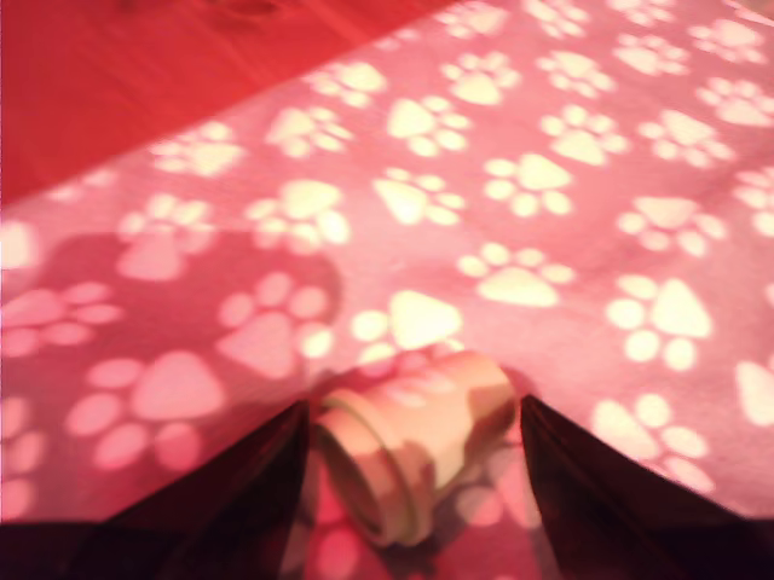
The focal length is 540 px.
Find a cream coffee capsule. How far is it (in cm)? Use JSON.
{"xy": [396, 441], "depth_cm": 10.5}
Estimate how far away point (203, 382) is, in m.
0.149
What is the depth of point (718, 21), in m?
0.266
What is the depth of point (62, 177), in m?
0.190
